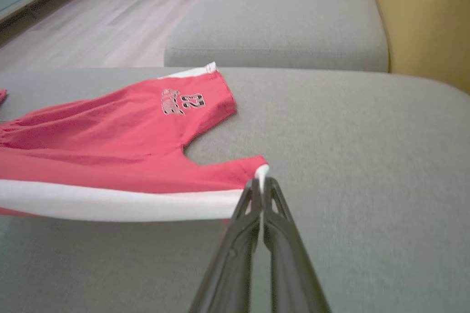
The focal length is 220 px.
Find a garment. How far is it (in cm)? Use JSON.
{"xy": [83, 161], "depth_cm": 24.7}
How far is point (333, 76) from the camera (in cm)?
37.7
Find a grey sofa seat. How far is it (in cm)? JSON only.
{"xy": [296, 27], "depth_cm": 51.2}
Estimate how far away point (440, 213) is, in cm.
22.5
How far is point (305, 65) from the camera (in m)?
0.51
